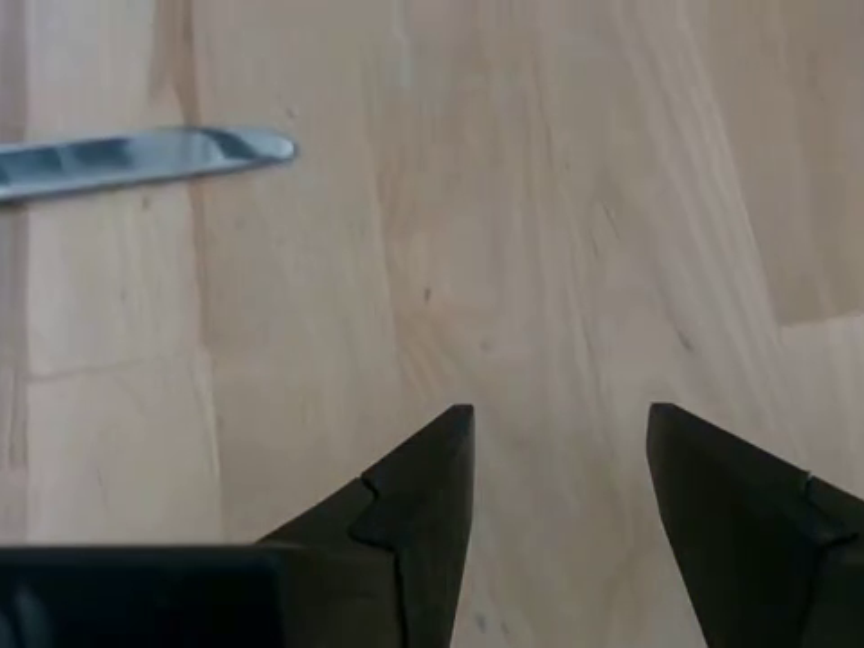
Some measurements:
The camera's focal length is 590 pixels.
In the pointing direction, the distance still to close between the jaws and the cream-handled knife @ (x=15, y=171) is 0.063 m.
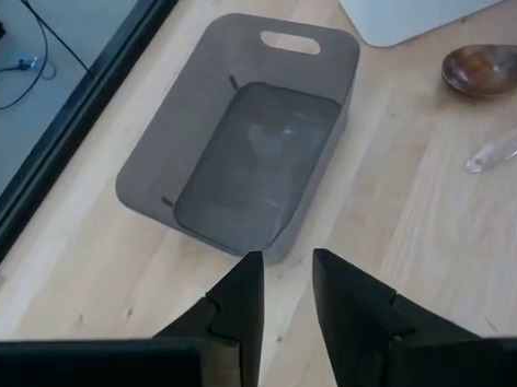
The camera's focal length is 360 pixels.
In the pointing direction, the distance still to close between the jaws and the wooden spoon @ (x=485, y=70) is 0.232 m.
